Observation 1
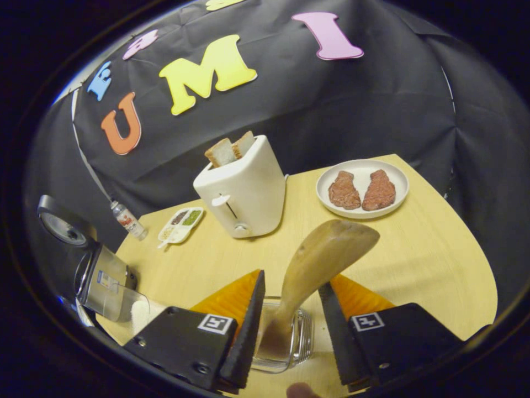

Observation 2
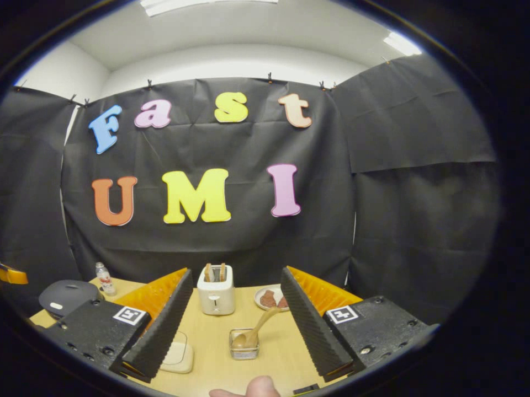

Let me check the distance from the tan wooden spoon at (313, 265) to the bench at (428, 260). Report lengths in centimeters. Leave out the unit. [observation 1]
23.4
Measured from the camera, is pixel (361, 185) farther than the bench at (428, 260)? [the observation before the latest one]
yep
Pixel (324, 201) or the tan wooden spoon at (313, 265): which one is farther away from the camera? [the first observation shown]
pixel (324, 201)
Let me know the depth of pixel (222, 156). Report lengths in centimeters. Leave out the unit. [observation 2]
94.2
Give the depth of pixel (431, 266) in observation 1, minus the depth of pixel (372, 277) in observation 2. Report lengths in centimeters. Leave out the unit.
-63.0
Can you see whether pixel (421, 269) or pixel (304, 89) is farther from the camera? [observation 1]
pixel (304, 89)
